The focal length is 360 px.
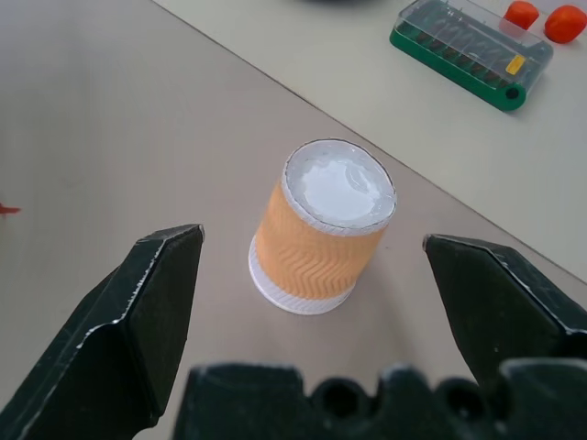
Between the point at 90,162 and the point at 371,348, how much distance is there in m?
0.219

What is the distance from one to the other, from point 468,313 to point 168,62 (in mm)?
324

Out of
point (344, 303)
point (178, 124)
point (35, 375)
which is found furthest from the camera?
point (178, 124)

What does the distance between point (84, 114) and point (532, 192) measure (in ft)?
1.241

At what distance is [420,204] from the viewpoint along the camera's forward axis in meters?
0.286

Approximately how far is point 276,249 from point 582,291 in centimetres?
24.7

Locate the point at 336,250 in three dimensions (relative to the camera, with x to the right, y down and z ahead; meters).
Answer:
(0.022, 0.015, 0.171)

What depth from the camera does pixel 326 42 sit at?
39.0 centimetres

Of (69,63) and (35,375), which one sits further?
(69,63)

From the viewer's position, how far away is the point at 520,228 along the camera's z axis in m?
0.293

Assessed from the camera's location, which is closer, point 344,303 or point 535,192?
point 344,303

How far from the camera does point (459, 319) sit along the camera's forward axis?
0.085 m

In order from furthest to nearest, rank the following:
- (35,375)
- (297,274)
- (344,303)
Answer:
(344,303)
(297,274)
(35,375)

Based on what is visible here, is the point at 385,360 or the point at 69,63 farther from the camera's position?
the point at 69,63

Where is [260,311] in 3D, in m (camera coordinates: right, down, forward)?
(-0.017, 0.055, 0.214)

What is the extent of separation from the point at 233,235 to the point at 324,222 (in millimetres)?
94

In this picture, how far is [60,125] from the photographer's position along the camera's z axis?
0.258 meters

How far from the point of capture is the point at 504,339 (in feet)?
0.227

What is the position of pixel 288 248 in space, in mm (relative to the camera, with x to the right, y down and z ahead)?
(0, 15, 179)

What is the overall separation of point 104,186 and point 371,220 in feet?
0.579

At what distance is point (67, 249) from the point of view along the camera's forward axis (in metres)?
0.209

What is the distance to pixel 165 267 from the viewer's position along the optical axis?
0.072 metres

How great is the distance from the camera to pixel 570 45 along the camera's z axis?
0.512 metres
